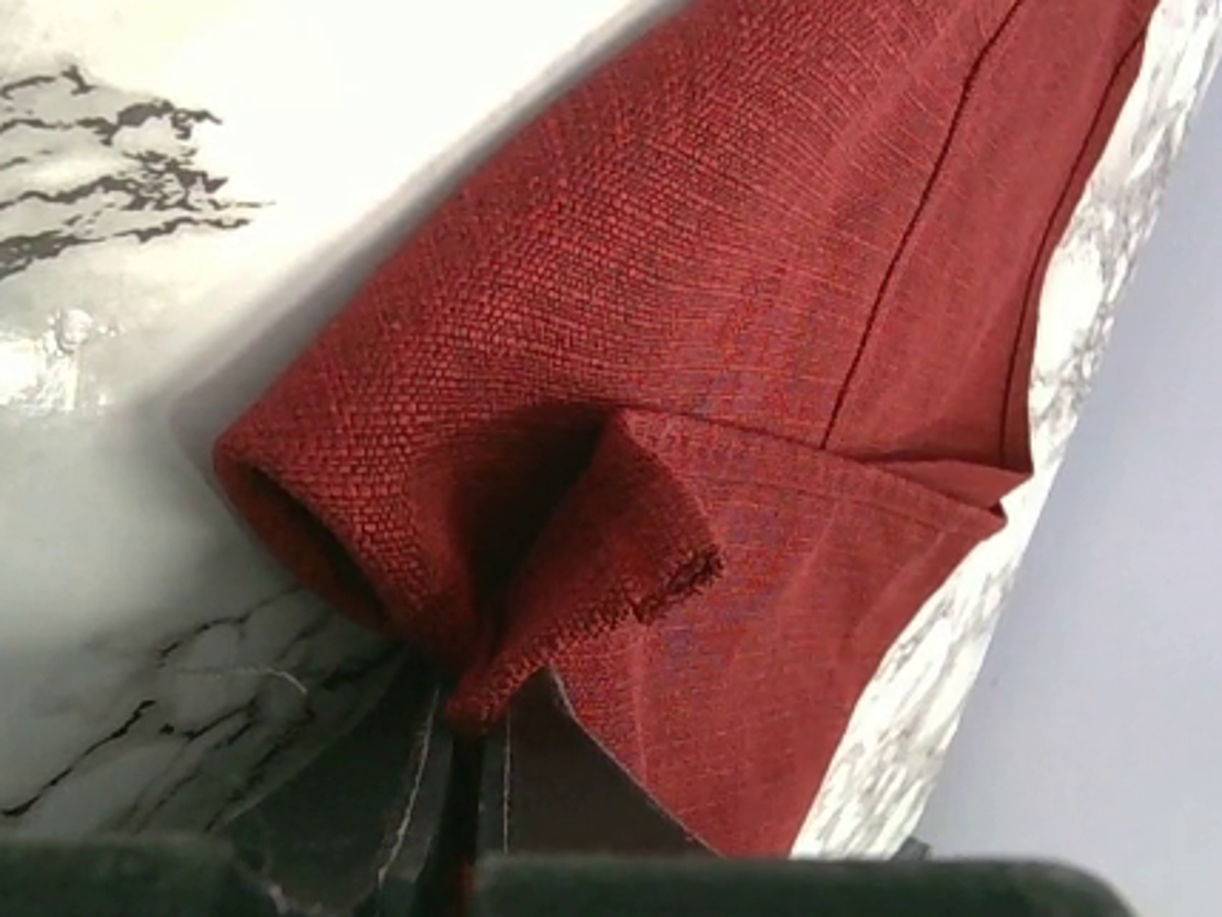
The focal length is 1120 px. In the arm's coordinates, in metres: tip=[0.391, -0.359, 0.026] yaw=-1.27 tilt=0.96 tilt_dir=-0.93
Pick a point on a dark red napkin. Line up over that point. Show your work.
Dark red napkin: pixel (667, 422)
Going straight down, the gripper lands at: (456, 635)
Error right in the picture: about 0.043 m
Error up in the picture: about 0.016 m
Picture right, in the arm's axes = (cos(yaw), sin(yaw)) = (cos(-1.27), sin(-1.27)) = (0.296, -0.955)
Picture up, in the arm's axes = (-sin(yaw), cos(yaw)) = (0.955, 0.296)
Move = error right * picture right + error up * picture up = 0.043 * (0.296, -0.955) + 0.016 * (0.955, 0.296) = (0.028, -0.036) m
Target = tip + move = (0.391, -0.359) + (0.028, -0.036) = (0.419, -0.395) m
Distance to move = sqrt(0.028^2 + (-0.036)^2) = 0.046 m
Lined up already (within 0.02 m)? 0.046 >= 0.02, so no
